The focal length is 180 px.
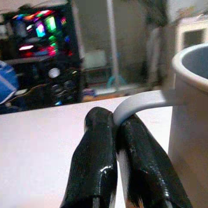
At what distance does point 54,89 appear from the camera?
2.778 ft

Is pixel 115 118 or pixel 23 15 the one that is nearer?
pixel 115 118

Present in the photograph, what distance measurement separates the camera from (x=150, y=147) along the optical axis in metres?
0.065

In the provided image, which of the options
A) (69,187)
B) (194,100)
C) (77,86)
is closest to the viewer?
(69,187)

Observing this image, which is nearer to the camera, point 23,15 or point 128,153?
point 128,153

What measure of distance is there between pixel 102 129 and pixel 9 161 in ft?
1.195

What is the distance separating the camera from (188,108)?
84 millimetres

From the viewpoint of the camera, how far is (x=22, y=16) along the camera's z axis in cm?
103.6

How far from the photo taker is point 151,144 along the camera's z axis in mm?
67

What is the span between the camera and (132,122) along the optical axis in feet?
0.250

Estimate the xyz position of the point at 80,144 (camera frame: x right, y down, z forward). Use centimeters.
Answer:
(-0.9, 1.6, 6.9)

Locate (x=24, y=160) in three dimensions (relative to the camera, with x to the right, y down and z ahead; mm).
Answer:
(-162, 116, 355)

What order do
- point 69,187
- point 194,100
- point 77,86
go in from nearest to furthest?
1. point 69,187
2. point 194,100
3. point 77,86

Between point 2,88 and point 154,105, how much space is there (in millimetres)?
815

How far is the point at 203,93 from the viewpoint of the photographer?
74 millimetres

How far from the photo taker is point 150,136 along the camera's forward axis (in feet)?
0.231

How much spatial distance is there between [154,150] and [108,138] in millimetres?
17

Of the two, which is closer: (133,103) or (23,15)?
(133,103)

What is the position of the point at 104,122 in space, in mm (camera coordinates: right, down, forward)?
(0, 8, 75)

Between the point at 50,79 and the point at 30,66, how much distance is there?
14.0 centimetres

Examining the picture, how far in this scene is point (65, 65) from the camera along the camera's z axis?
956mm

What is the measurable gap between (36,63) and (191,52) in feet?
3.124
